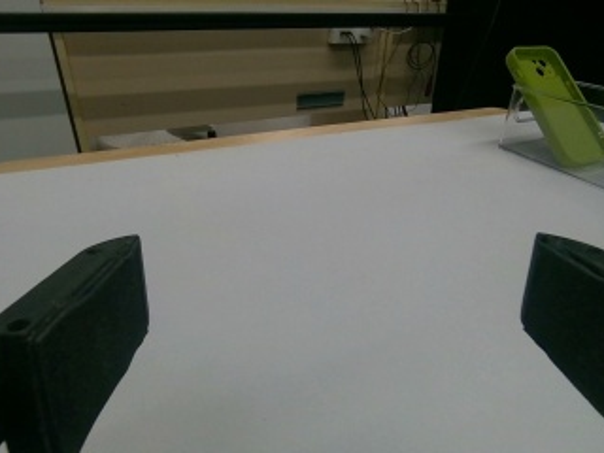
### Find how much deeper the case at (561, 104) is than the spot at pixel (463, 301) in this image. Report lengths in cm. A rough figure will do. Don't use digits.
Eighteen centimetres

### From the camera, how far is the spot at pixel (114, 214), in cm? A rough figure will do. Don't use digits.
Thirty-three centimetres

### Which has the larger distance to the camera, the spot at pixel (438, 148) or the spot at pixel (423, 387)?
The spot at pixel (438, 148)

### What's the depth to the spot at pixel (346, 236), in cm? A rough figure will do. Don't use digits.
Thirty-one centimetres

